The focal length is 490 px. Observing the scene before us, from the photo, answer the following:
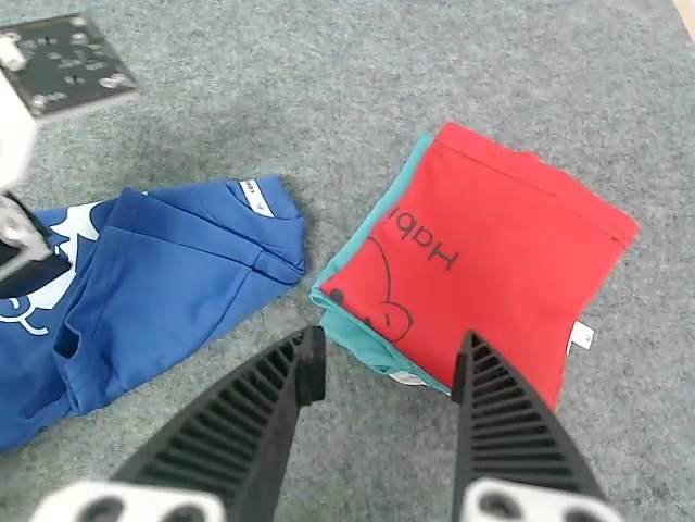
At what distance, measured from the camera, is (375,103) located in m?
0.405

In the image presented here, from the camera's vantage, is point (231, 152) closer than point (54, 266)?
No

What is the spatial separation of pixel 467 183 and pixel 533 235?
0.057 metres

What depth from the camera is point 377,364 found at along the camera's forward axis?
30.5 centimetres

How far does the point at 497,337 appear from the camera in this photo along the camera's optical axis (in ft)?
0.951

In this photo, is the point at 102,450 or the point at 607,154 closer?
the point at 102,450

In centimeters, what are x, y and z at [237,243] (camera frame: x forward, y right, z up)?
(32.9, -8.2, 1.2)

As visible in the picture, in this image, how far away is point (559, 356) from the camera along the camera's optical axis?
0.288m

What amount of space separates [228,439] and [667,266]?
40.8 centimetres

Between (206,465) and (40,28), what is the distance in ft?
0.531

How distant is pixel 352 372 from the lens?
1.087 ft

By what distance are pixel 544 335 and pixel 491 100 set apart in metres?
0.226

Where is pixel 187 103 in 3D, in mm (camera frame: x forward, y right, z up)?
(380, -133, 122)

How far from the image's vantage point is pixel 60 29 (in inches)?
6.65

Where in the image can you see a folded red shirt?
[489,272]

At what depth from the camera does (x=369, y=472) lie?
1.024 ft

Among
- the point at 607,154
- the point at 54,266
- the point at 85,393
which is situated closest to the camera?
the point at 54,266

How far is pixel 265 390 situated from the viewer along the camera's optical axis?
0.108 metres
